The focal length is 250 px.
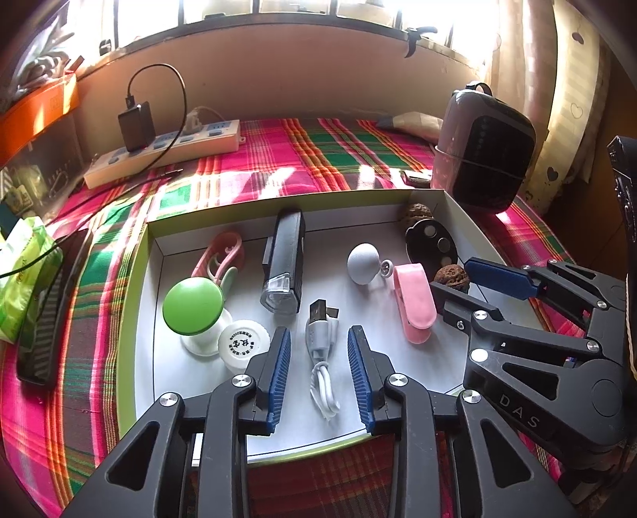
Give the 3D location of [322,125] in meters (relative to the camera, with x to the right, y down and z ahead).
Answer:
(0.007, -0.250, 0.371)

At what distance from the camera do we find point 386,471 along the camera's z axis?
0.302 feet

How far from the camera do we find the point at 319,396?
11.4 cm

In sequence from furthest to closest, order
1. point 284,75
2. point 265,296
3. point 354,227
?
point 284,75 → point 354,227 → point 265,296

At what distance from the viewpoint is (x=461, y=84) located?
1.275ft

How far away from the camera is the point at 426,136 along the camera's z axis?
360mm

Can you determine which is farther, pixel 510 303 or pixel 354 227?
pixel 354 227

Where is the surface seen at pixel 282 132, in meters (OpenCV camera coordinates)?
(-0.056, -0.214, 0.336)

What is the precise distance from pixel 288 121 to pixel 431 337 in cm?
39.6

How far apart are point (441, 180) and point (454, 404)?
219 mm

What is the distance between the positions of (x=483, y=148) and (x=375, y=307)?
184mm

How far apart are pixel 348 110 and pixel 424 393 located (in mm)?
514

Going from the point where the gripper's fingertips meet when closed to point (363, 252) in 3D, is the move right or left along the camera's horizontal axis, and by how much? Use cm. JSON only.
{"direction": "right", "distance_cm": 2.8}

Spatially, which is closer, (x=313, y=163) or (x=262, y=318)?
(x=262, y=318)

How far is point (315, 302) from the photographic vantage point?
13.2cm

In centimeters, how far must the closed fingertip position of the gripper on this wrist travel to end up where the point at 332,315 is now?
1.5

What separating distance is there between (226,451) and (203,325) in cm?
6.7

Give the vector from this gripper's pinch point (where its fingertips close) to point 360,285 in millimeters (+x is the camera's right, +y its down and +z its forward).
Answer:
(28, -25, 33)

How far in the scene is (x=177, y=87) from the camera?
30.1 centimetres

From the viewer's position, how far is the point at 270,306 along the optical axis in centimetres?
13.6

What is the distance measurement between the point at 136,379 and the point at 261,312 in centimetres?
8.4

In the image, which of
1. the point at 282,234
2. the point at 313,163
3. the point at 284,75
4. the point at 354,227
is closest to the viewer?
the point at 282,234

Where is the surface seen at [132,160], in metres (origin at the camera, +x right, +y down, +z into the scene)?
(-0.255, -0.151, 0.239)

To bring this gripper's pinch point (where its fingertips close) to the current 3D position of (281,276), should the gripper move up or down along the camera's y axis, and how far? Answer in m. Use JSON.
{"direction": "up", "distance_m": 0.032}

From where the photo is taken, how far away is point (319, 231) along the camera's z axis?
18.9 cm

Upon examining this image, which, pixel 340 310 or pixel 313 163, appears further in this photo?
pixel 313 163

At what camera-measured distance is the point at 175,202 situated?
0.683 feet
